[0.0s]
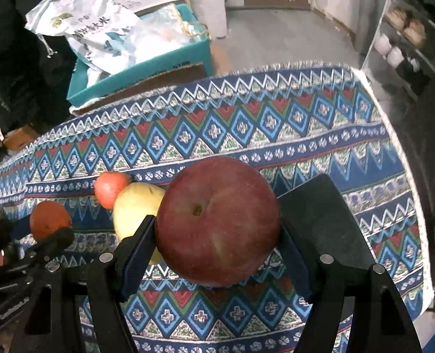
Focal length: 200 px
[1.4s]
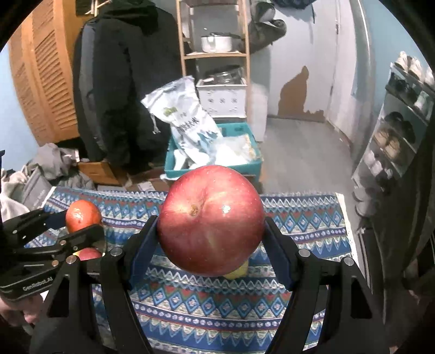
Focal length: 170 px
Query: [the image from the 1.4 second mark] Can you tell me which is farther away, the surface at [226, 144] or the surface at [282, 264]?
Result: the surface at [226, 144]
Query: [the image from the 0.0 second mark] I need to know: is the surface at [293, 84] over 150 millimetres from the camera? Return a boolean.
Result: true
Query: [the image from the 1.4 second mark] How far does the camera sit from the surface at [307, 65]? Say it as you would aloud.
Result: one thousand one hundred fourteen millimetres
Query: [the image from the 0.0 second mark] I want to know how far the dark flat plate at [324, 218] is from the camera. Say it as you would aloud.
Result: one hundred eighty-one millimetres
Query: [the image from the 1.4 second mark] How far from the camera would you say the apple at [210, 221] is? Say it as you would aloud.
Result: eighty-three millimetres
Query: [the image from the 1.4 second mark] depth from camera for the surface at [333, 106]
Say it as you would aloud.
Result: one thousand two hundred seventy-nine millimetres
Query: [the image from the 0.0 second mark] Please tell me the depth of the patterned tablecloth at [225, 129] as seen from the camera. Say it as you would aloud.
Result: two hundred thirty-six millimetres
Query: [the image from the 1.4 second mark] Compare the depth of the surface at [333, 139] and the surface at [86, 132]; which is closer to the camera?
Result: the surface at [86, 132]
